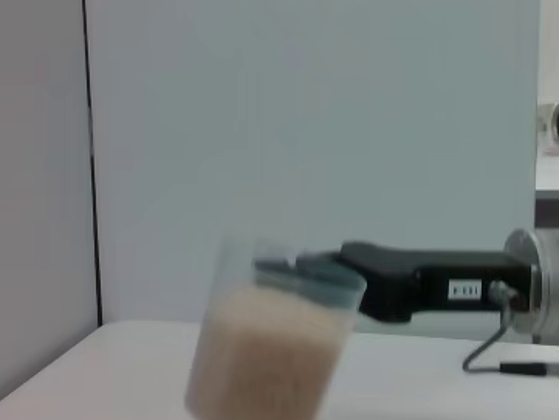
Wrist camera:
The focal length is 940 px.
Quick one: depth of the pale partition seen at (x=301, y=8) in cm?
~79.5 centimeters
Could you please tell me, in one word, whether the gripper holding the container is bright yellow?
Black
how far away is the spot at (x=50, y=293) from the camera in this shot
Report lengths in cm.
~81.3 centimeters
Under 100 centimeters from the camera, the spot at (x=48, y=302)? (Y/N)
Y
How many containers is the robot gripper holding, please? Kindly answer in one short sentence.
The gripper is holding one container.
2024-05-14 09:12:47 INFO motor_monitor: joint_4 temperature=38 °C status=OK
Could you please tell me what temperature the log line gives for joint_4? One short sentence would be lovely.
The log gives a joint_4 temperature of 38 °C.
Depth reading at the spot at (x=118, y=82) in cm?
~84.9 centimeters
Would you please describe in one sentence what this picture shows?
A black robot gripper is holding a tilted, clear container partly filled with a pale brownish material above a white surface, with pale panels behind it.
